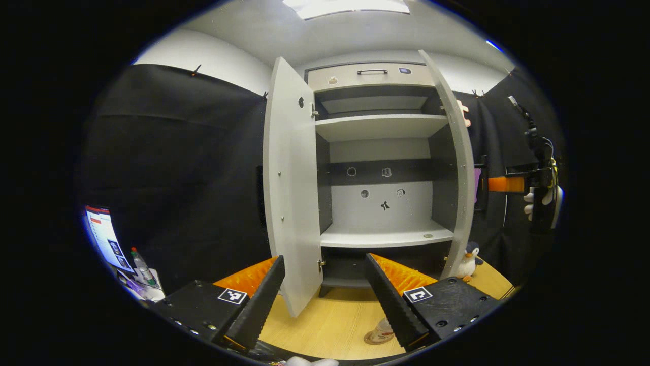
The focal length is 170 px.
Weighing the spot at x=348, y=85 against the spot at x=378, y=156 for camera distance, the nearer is the spot at x=348, y=85.
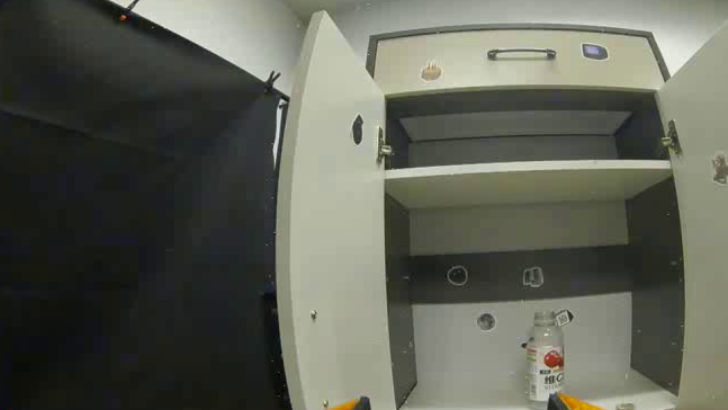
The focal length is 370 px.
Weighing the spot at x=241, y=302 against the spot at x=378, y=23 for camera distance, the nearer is the spot at x=241, y=302.
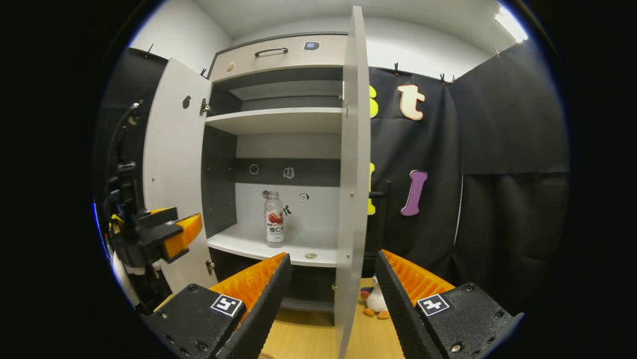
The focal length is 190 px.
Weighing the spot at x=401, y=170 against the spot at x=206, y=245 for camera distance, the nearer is the spot at x=206, y=245.
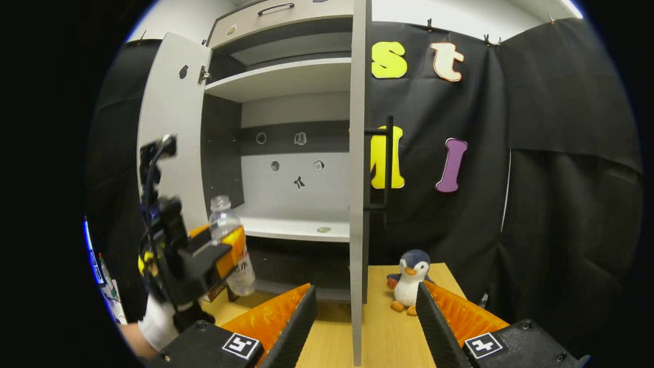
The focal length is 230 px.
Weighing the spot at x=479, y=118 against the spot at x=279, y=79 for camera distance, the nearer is the spot at x=279, y=79.
